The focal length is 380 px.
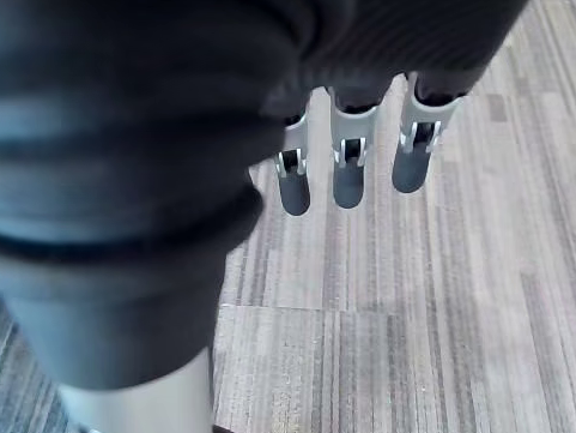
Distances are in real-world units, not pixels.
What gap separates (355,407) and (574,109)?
635 millimetres

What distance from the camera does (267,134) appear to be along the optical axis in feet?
0.25

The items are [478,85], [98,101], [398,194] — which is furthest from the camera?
[478,85]

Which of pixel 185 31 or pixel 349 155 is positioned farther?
pixel 349 155

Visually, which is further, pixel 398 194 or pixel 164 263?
pixel 398 194

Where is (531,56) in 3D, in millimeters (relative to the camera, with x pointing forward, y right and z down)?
(768, 455, -295)

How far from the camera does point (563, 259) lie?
556 mm

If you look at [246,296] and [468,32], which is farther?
[246,296]

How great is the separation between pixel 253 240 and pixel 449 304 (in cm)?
29.7

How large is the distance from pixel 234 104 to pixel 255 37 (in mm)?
11

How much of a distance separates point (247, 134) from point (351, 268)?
1.651 ft

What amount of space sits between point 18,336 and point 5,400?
0.08 meters

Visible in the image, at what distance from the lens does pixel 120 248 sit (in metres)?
0.07

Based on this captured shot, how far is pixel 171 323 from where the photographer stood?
7.8 centimetres

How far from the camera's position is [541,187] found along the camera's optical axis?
0.62 metres

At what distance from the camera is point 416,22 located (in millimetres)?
74

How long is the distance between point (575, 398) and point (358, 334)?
10.68 inches

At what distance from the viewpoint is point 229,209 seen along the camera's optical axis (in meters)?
0.08

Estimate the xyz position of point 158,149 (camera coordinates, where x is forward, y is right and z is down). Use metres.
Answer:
(0.062, -0.021, -0.011)

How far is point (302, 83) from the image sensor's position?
0.08 meters

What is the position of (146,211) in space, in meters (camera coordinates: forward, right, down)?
(0.066, -0.025, -0.001)

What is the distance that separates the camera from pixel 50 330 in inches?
2.85

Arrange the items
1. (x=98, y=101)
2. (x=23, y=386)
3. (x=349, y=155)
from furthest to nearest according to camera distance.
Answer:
(x=23, y=386), (x=349, y=155), (x=98, y=101)
